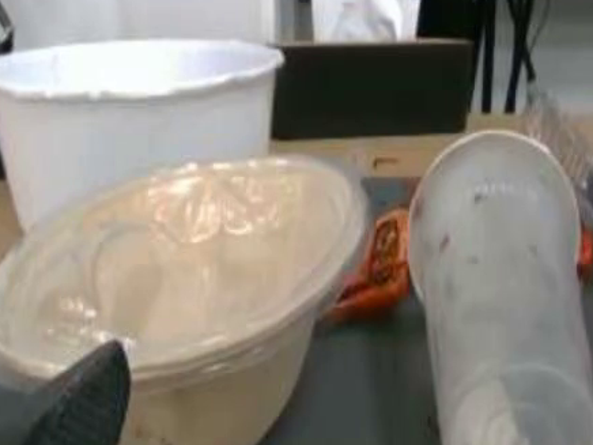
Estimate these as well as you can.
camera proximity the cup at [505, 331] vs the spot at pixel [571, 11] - The cup at [505, 331]
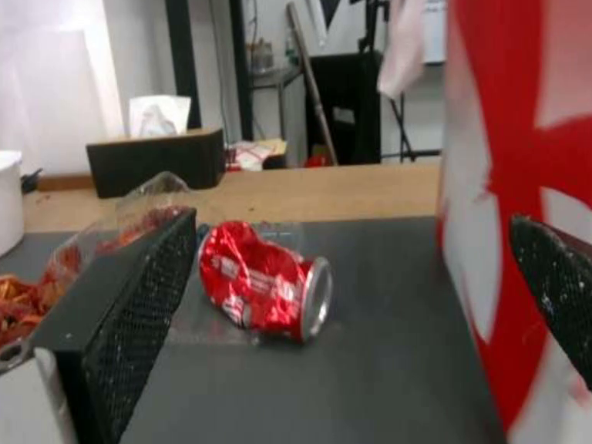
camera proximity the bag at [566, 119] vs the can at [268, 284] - The bag
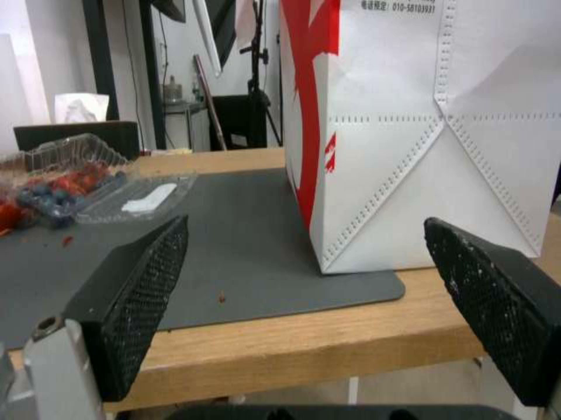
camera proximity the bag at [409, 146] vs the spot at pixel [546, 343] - The spot at pixel [546, 343]
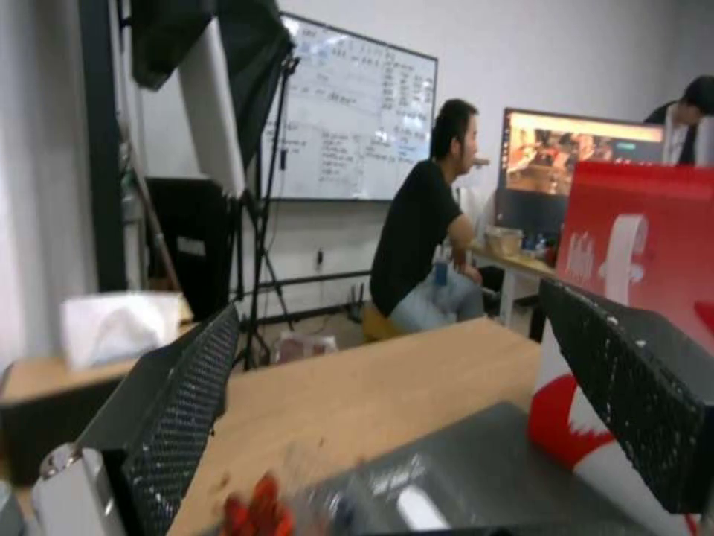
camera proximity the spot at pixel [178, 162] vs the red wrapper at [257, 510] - The red wrapper at [257, 510]
